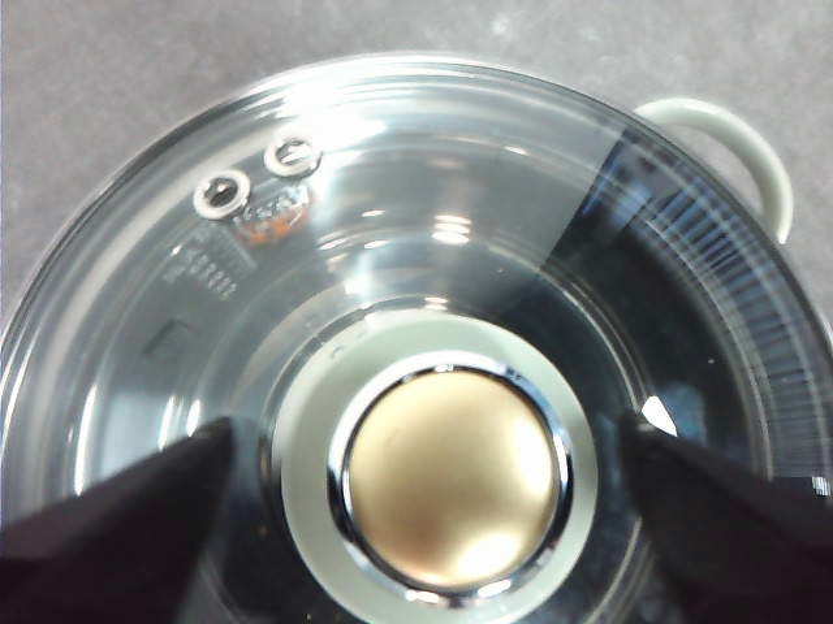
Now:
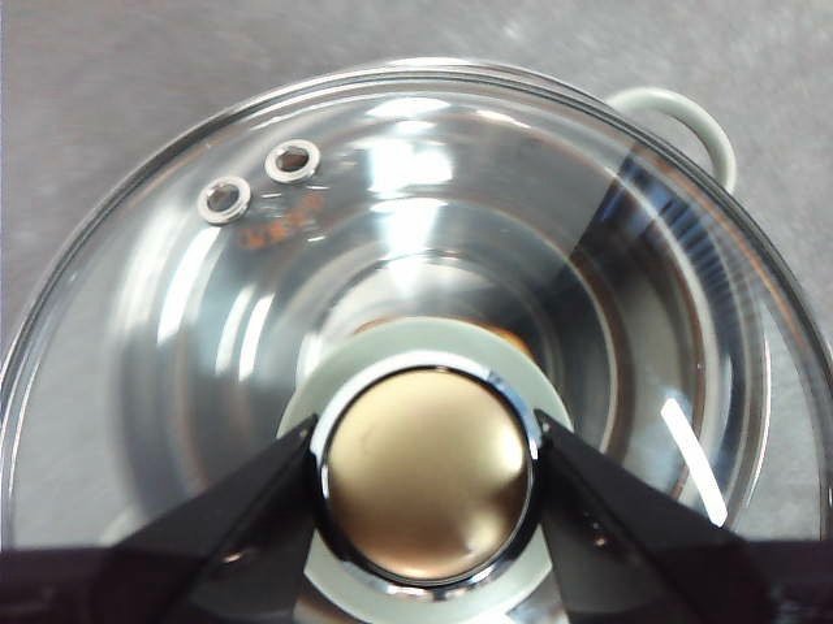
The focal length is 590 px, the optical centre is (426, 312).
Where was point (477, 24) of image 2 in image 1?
[459, 19]
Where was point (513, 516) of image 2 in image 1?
moved
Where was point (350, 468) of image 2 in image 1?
moved
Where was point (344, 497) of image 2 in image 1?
moved
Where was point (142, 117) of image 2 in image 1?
[69, 142]
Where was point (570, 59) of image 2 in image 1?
[570, 57]
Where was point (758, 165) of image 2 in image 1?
[794, 176]
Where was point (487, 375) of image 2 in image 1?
moved
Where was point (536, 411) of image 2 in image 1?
moved
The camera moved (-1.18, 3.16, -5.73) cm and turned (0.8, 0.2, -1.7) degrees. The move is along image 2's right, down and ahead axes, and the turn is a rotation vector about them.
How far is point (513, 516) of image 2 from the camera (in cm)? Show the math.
Same point in image 1: it moved, so can't triangulate
Estimated depth ≈ 10.6 cm
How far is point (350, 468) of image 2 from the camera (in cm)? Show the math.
Same point in image 1: it moved, so can't triangulate
Estimated depth ≈ 10.6 cm
